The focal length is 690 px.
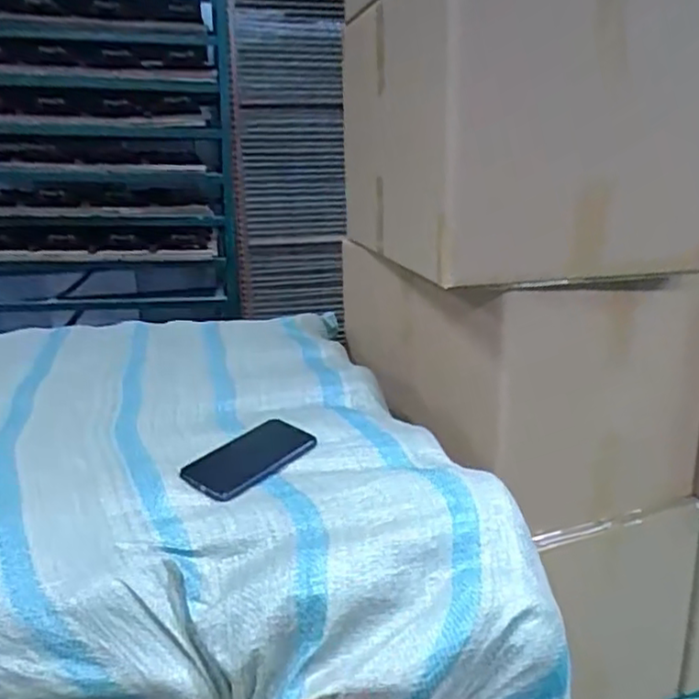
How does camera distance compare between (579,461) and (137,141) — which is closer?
(579,461)

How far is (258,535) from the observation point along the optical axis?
67.0cm

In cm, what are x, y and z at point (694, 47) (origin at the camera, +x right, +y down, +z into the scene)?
(43.1, -37.7, 85.8)

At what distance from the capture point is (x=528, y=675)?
57.3cm

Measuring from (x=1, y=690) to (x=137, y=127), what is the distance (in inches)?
72.32

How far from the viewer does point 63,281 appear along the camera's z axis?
102.64 inches

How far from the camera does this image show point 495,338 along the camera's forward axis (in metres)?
0.975

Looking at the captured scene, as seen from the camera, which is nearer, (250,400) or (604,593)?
(250,400)

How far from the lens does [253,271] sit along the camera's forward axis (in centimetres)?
238.3

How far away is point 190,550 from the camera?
664 millimetres

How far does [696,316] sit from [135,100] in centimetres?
174.0

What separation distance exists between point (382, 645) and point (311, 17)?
178.5cm

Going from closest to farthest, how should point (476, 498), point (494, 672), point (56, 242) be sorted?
point (494, 672) → point (476, 498) → point (56, 242)

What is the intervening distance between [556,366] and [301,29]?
146.4cm

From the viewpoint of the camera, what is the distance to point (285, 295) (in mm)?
2451

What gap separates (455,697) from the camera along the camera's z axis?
564 mm

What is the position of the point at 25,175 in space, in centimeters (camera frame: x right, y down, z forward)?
(-100.0, -53.6, 212.0)

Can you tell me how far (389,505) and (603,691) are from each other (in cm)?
75.8

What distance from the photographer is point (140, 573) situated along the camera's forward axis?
0.624 meters

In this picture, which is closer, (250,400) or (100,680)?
(100,680)

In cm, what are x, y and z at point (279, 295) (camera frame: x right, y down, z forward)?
(-24.9, -19.0, 244.1)

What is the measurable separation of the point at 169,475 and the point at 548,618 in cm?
42.0

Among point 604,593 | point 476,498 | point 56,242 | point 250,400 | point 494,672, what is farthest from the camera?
point 56,242
